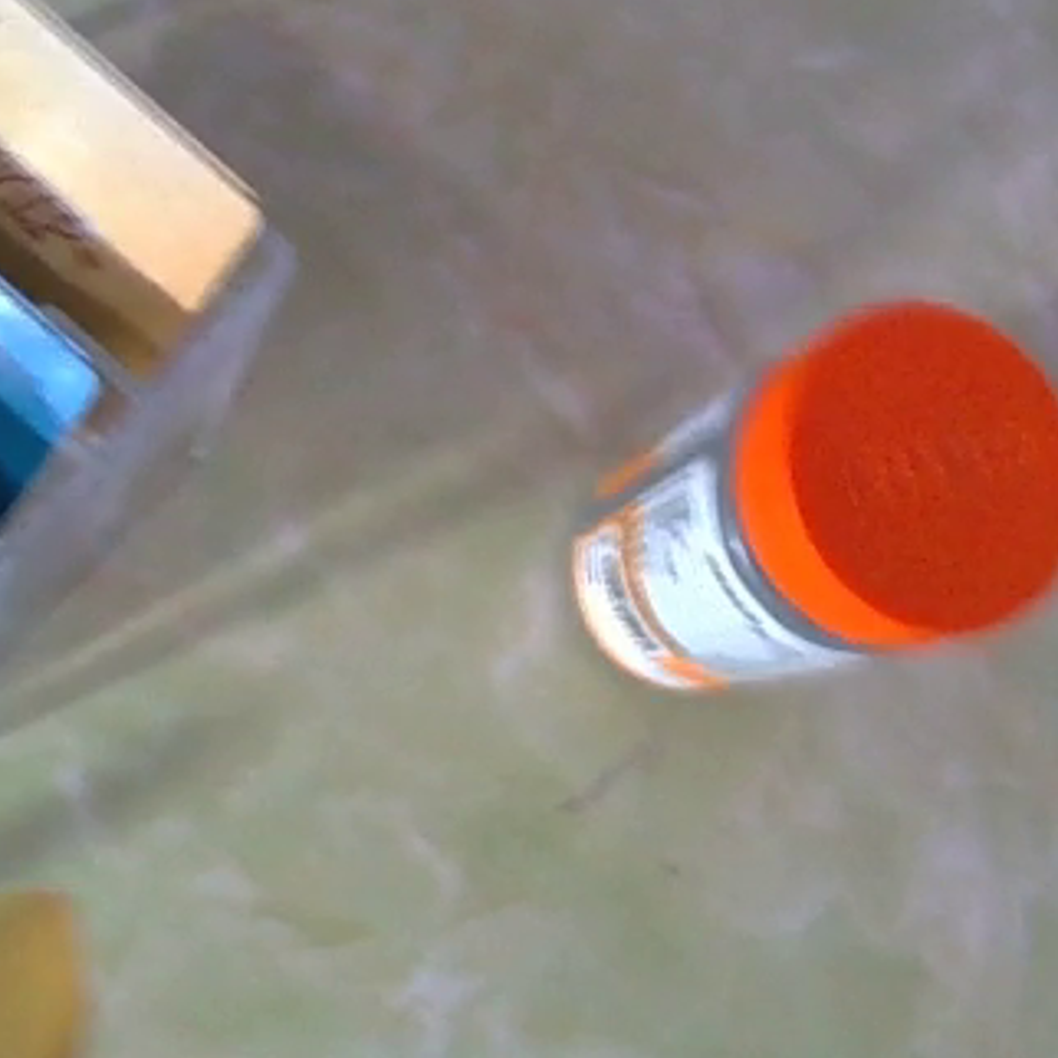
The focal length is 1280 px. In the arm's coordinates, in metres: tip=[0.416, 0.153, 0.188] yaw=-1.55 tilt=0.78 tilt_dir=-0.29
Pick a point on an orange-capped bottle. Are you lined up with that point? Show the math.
Orange-capped bottle: pixel (865, 491)
Spot straight below the gripper: (351, 884)
Gap right in the picture: about 0.060 m
Gap up in the picture: about 0.054 m
Picture right, in the arm's axes = (cos(yaw), sin(yaw)) = (cos(-1.55), sin(-1.55)) = (0.021, -1.000)
Picture up, in the arm's axes = (-sin(yaw), cos(yaw)) = (1.000, 0.021)
Move = gap right * picture right + gap up * picture up = 0.060 * (0.021, -1.000) + 0.054 * (1.000, 0.021) = (0.055, -0.059) m
Goal = tip + move = (0.416, 0.153) + (0.055, -0.059) = (0.471, 0.094) m
Distance to move = sqrt(0.055^2 + (-0.059)^2) = 0.081 m
Lined up (within 0.02 m)? 0.081 >= 0.02, so no
